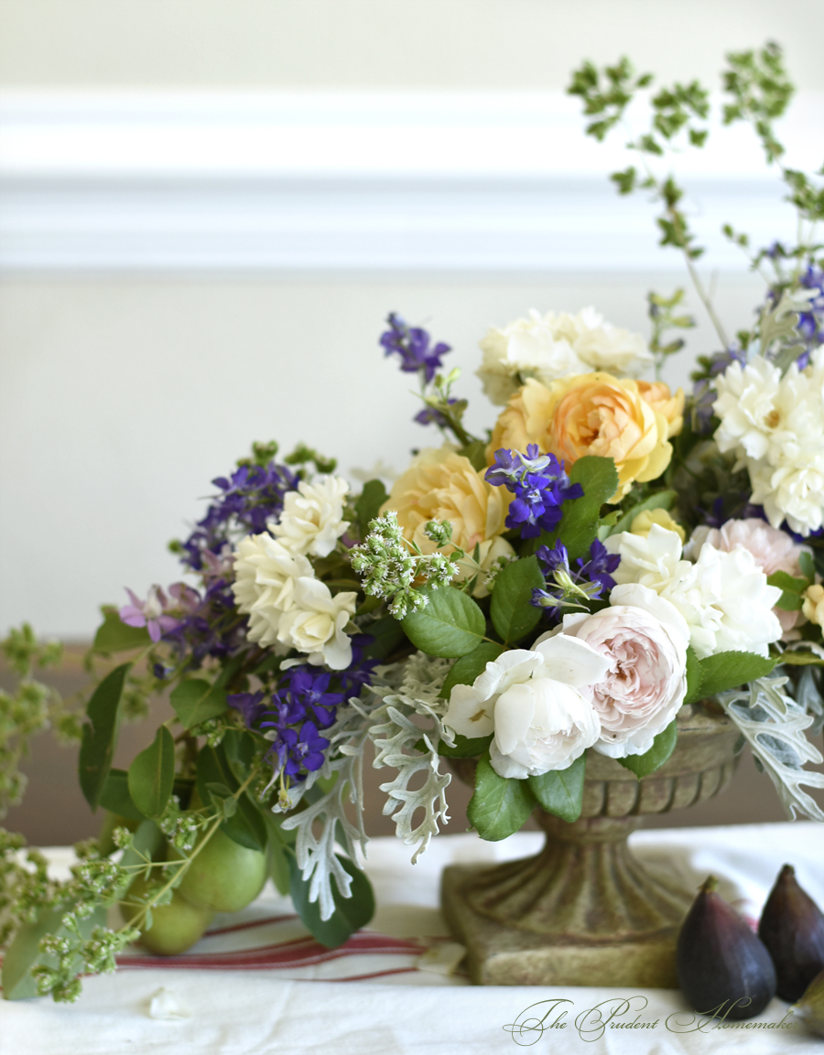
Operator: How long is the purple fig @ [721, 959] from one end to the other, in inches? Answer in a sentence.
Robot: The overall length of the purple fig @ [721, 959] works out to 2.5 inches.
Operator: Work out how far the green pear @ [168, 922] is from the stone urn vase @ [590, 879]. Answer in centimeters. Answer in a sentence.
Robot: The green pear @ [168, 922] and the stone urn vase @ [590, 879] sit about 22.1 centimeters from each other.
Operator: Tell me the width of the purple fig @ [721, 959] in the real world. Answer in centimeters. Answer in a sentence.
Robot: A gripper closing on the purple fig @ [721, 959] needs an opening of about 4.2 centimeters.
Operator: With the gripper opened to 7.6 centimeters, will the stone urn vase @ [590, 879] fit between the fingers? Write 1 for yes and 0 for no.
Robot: 0
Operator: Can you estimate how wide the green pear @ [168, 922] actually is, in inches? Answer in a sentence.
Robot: The breadth of the green pear @ [168, 922] is about 1.8 inches.
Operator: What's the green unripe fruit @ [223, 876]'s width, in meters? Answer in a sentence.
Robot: The green unripe fruit @ [223, 876] is roughly 0.047 meters across.
